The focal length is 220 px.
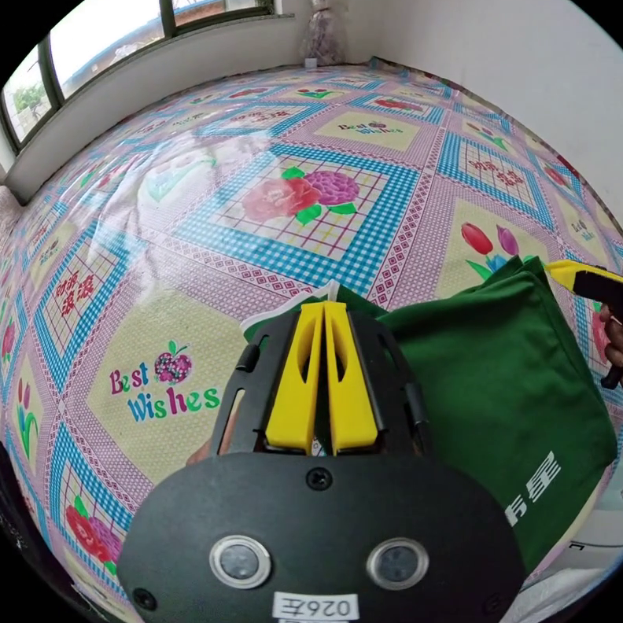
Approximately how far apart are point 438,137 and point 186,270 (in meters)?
0.497

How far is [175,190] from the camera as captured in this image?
272mm

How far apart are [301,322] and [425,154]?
365 mm

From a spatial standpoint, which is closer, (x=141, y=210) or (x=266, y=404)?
(x=266, y=404)

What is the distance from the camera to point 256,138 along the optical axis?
1.044 feet

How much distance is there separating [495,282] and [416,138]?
0.318 meters

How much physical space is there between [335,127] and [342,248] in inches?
11.89

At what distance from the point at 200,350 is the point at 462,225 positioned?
0.302 meters

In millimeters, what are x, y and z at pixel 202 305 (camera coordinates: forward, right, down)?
(187, -98, -5)

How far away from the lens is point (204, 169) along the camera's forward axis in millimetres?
289

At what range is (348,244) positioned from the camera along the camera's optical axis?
0.680ft

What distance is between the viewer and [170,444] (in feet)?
0.448

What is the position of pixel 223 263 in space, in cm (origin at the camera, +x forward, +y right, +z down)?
(20.6, -8.7, -4.6)

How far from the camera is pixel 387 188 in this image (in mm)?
240

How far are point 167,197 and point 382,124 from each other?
16.09 inches

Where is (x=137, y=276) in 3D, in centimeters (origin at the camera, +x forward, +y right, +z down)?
(20.9, -20.1, -3.9)

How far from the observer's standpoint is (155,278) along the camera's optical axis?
205 mm

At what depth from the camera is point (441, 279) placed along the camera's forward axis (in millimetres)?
186

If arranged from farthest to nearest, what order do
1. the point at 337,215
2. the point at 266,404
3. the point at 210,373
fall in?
the point at 337,215 → the point at 210,373 → the point at 266,404

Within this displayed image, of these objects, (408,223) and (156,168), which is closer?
(408,223)

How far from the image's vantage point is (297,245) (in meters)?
0.210

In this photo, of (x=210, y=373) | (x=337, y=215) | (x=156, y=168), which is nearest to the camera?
(x=210, y=373)

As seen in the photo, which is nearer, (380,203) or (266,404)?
(266,404)
